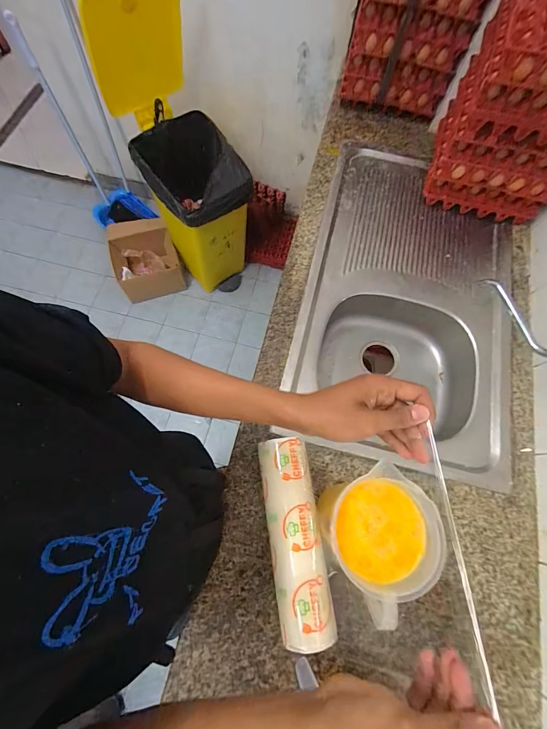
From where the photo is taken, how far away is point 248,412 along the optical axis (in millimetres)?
352

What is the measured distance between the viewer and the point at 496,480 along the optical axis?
64.6 centimetres

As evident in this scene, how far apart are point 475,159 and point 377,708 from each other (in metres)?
0.980

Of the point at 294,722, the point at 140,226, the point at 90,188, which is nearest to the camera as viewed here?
the point at 294,722

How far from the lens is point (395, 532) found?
1.470 feet

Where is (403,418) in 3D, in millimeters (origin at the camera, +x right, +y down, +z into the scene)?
(129, 54, 315)

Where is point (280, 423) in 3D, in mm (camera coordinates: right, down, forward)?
(7, 64, 345)

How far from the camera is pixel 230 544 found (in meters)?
0.584

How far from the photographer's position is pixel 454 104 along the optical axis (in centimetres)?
83.0

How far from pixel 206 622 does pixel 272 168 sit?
5.612 ft

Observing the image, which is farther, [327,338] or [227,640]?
[327,338]

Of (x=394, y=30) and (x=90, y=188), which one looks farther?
(x=90, y=188)

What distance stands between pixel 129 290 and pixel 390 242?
1434mm

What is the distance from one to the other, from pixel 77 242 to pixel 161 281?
0.596 metres

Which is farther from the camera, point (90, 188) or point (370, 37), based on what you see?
point (90, 188)

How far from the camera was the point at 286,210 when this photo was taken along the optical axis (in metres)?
1.709

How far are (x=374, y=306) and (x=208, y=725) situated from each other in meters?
0.808

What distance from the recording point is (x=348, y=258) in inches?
32.71

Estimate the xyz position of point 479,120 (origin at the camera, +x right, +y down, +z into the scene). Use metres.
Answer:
(0.433, -0.511, 0.684)

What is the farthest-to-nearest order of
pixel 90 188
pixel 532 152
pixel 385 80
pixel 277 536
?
pixel 90 188, pixel 385 80, pixel 532 152, pixel 277 536

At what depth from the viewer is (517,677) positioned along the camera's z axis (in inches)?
21.10

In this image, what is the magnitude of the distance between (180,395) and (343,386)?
7.62 inches

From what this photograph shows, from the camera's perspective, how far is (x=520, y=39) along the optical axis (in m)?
0.570
